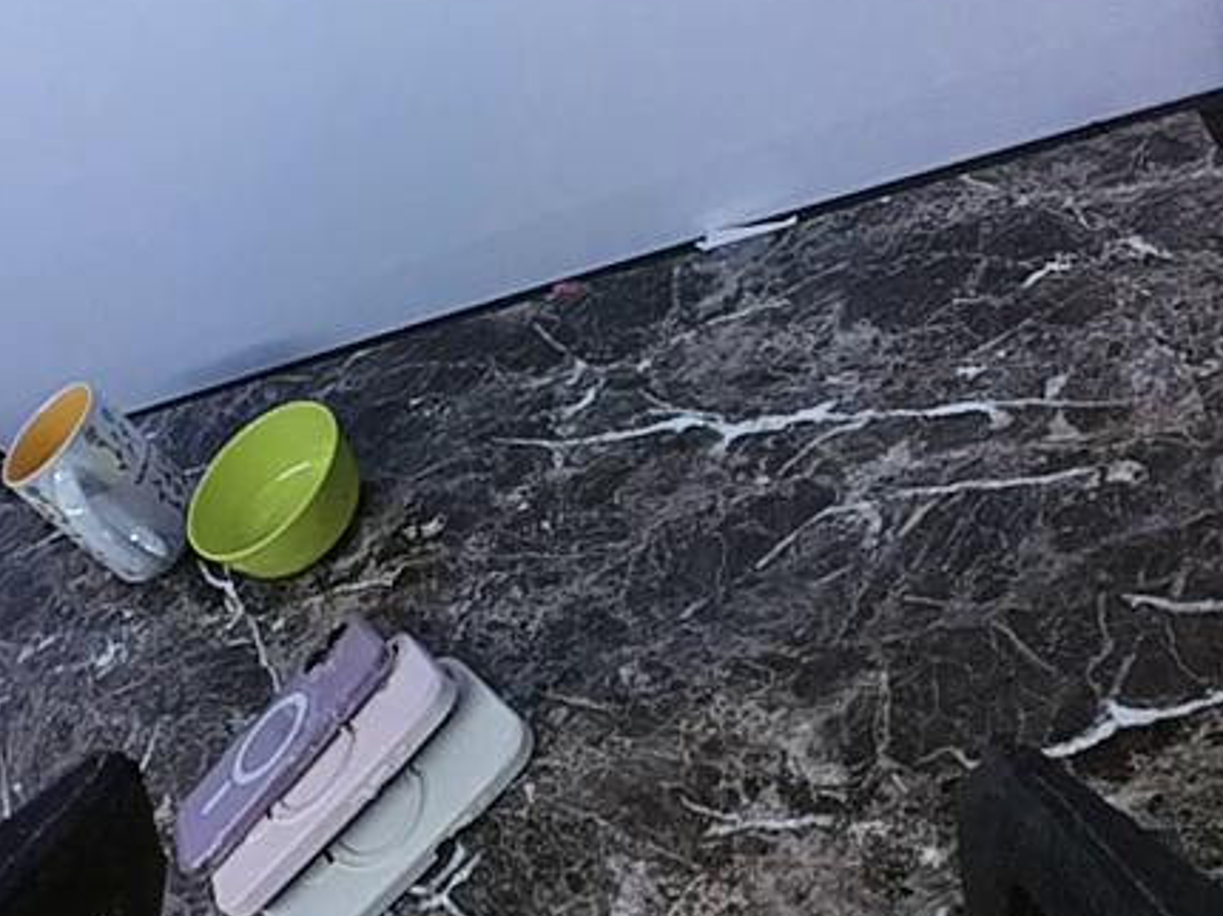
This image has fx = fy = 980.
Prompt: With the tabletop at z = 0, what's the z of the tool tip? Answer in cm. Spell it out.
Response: Twenty-five centimetres.

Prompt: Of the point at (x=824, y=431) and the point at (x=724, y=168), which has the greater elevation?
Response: The point at (x=724, y=168).

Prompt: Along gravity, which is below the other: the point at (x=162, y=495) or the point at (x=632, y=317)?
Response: The point at (x=632, y=317).

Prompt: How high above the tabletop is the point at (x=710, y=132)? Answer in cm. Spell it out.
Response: Five centimetres.

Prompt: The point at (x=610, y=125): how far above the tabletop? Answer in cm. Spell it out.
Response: Eight centimetres.

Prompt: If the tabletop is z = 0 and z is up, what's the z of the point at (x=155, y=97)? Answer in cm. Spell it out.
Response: Twenty-two centimetres.

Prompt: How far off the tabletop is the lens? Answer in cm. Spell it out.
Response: Thirty-four centimetres.

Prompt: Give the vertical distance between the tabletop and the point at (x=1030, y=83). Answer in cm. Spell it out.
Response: Two centimetres.

